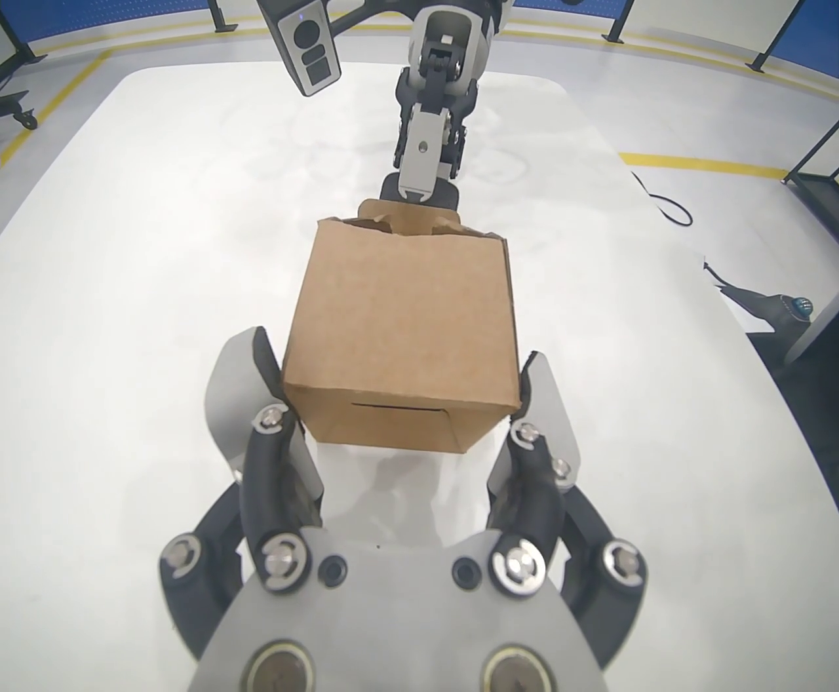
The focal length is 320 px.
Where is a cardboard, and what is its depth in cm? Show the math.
Position in the image: (403, 354)
Edges: (294, 316), (515, 334)
Apparent size = √((515 - 294)² + (334 - 316)²) = 222 px
True size ≈ 7.6 cm
Distance = focal length × true size / apparent size = 320 × 7.6 / 222 = 11.0 cm
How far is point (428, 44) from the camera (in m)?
0.176
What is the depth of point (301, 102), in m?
0.340
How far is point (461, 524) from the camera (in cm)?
15.2
